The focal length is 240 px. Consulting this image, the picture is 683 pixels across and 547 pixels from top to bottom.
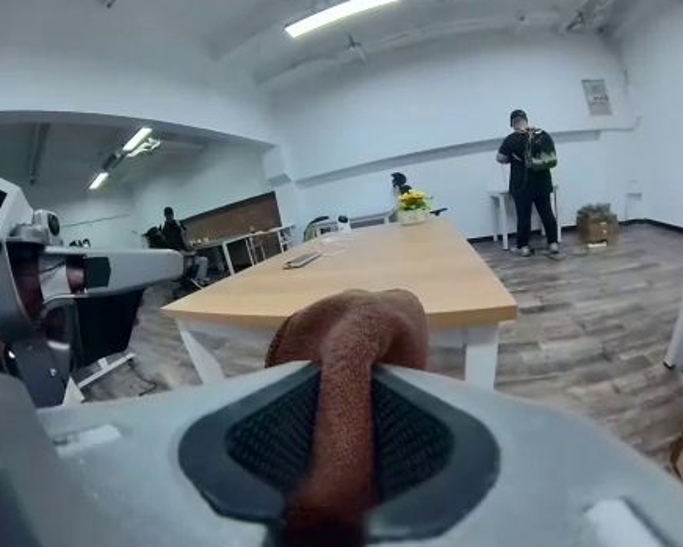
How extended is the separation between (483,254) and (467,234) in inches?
24.85

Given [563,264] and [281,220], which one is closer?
[563,264]

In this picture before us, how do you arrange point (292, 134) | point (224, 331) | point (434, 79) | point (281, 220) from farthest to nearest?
1. point (281, 220)
2. point (292, 134)
3. point (434, 79)
4. point (224, 331)

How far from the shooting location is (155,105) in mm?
1561

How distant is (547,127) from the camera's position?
2163mm

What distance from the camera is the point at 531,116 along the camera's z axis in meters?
2.19

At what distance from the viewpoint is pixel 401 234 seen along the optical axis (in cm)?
98.0

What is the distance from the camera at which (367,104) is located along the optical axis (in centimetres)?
282.3

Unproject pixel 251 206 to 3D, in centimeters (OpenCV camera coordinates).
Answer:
(-167.8, -122.3, 410.0)

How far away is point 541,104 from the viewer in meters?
2.07

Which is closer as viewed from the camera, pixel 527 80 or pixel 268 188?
pixel 527 80

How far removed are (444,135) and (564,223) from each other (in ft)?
7.17

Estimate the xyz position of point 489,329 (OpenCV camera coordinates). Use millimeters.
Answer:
(214, 86, 310)

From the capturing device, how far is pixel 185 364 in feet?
5.23

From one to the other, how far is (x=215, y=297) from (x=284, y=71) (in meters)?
3.62

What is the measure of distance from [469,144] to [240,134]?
3.07 metres

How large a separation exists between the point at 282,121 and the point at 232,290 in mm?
3704

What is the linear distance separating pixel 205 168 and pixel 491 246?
5.22 m

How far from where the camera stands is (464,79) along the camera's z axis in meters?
2.29

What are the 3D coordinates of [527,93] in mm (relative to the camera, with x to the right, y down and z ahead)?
(2480, -2323, 2080)

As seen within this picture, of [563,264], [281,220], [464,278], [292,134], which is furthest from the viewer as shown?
[281,220]

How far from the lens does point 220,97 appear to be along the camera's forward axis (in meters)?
2.23

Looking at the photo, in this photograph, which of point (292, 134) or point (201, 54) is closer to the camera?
point (201, 54)
